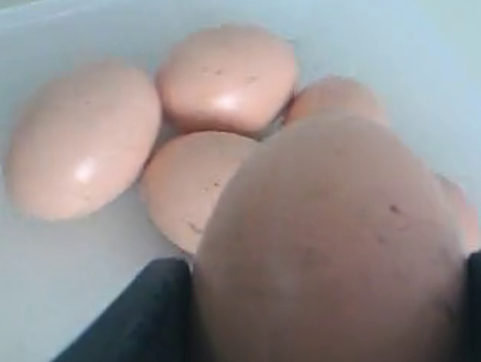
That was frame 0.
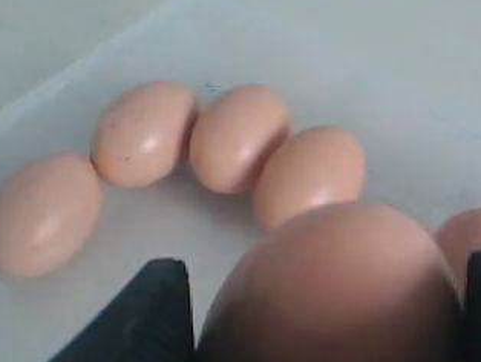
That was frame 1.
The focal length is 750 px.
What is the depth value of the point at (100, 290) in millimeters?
Approx. 347 mm.
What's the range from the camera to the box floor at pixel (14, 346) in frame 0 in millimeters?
Approx. 251 mm.
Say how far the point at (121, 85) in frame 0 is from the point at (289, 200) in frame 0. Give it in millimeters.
Approx. 151 mm.
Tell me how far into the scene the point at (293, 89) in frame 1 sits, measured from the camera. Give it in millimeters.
Approx. 415 mm.
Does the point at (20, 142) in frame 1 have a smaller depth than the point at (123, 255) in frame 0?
No.
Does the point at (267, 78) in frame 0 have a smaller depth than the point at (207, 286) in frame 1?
Yes.
